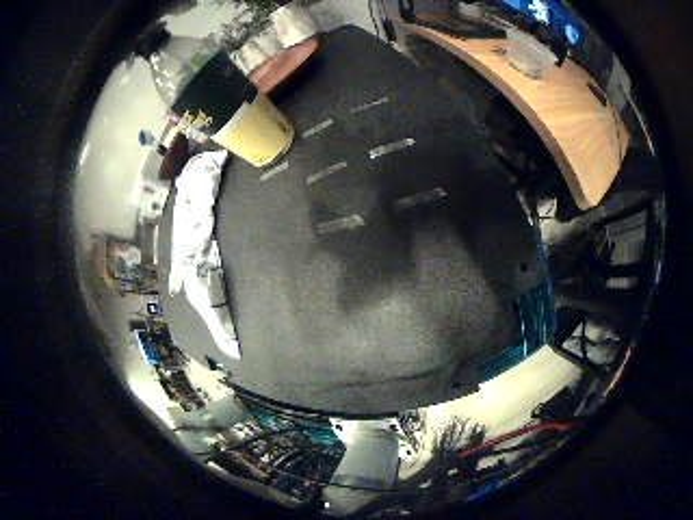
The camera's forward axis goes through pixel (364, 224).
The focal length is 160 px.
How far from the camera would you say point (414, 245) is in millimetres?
137

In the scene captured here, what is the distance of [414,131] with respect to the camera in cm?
15.8

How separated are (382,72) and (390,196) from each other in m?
0.208

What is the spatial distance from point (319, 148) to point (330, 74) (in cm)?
17.4

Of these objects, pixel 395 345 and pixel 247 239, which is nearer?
pixel 395 345

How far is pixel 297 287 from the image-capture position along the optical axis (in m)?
0.153

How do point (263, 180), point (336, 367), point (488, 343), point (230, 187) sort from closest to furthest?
1. point (488, 343)
2. point (336, 367)
3. point (263, 180)
4. point (230, 187)

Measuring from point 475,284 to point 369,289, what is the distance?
93 mm

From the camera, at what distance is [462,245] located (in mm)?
127

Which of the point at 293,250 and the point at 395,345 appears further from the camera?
the point at 293,250

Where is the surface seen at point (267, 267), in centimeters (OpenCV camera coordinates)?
(-12.0, 5.5, 16.6)

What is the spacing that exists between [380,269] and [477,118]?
0.571m

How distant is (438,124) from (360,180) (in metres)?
0.108

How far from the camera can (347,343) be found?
0.429ft

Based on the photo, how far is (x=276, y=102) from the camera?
9.31 inches

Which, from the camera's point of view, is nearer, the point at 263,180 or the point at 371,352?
the point at 371,352

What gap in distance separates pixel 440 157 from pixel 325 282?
166 millimetres

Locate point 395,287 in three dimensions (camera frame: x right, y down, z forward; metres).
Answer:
(0.022, 0.057, 0.133)

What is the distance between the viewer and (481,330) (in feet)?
0.353

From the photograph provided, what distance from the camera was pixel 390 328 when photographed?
0.415 feet

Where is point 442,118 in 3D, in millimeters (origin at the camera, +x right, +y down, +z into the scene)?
(82, -116, 155)

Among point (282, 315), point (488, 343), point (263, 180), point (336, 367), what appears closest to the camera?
point (488, 343)

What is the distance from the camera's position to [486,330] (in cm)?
10.7
